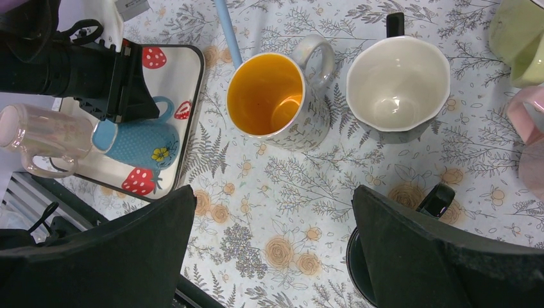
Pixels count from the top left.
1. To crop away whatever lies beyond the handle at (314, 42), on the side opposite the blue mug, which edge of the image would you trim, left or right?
right
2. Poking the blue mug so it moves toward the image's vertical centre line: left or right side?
left
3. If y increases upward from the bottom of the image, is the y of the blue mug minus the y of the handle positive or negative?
negative
